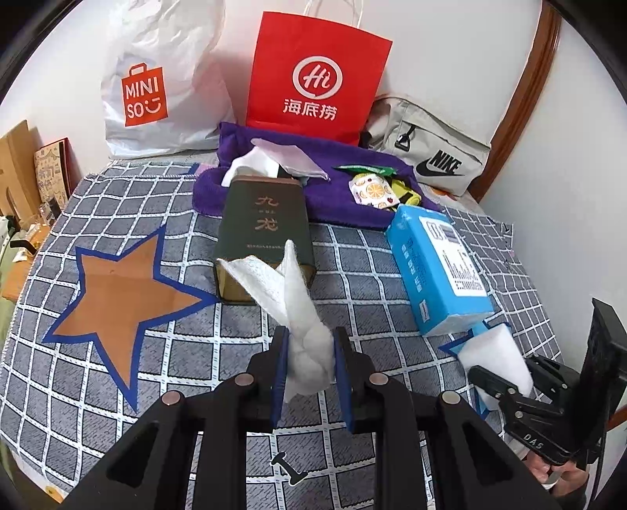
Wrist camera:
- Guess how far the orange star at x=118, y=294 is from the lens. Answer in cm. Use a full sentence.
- The camera sees the orange star at x=118, y=294 at a depth of 18.2cm.
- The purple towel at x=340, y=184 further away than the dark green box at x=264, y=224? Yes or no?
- Yes.
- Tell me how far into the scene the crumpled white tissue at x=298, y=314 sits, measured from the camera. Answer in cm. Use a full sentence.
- The estimated depth of the crumpled white tissue at x=298, y=314 from the camera is 11.7cm.
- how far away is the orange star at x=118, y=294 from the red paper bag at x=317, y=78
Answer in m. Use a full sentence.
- A straight line from the red paper bag at x=317, y=78 to the orange star at x=118, y=294 would be 0.428m long.
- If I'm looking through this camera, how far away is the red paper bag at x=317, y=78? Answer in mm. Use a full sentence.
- The depth of the red paper bag at x=317, y=78 is 315mm.
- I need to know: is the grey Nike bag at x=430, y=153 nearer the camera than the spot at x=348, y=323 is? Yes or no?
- No.
